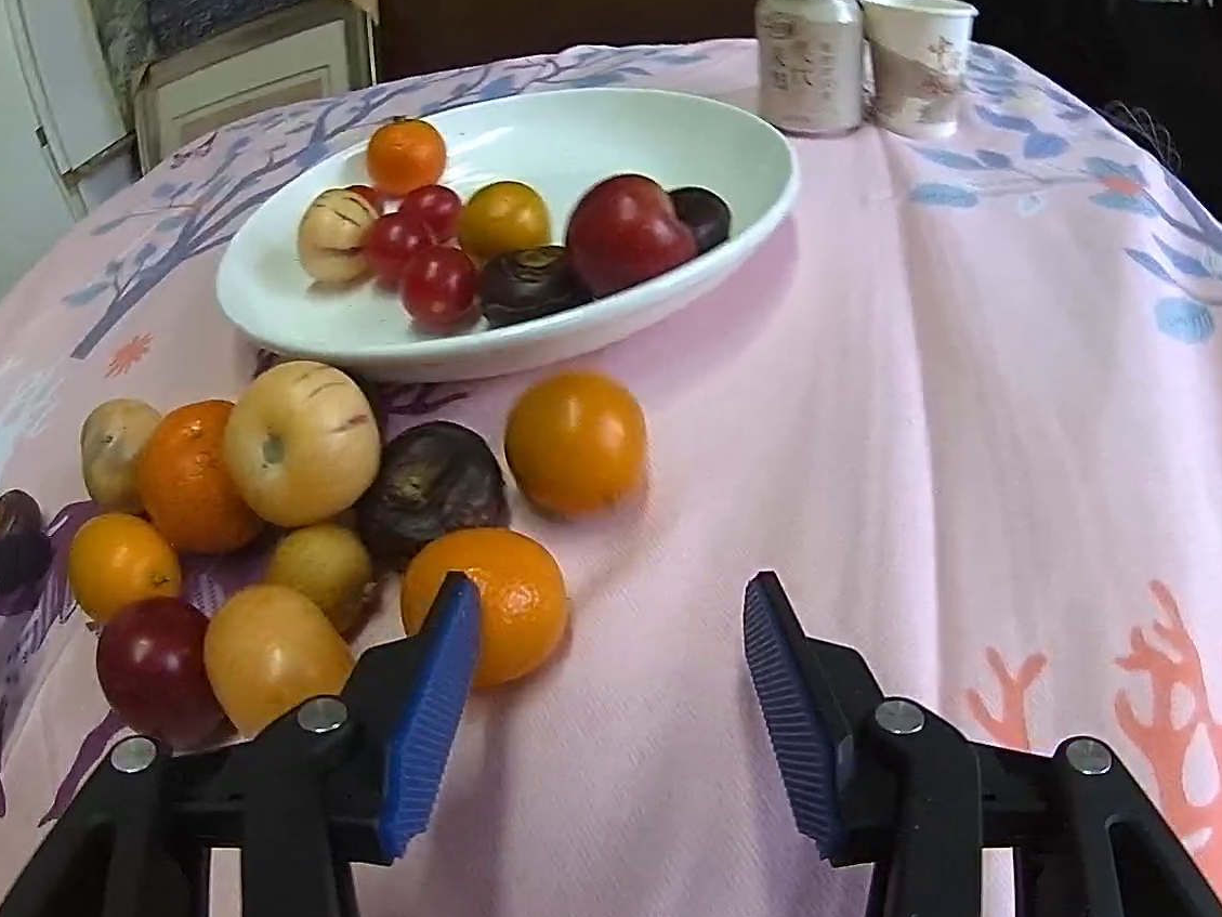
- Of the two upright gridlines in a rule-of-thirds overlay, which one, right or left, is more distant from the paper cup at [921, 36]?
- Left
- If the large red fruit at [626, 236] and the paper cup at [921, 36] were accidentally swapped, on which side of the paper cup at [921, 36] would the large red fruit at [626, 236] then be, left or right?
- Right
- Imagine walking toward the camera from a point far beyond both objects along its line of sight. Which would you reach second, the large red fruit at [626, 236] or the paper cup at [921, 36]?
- The large red fruit
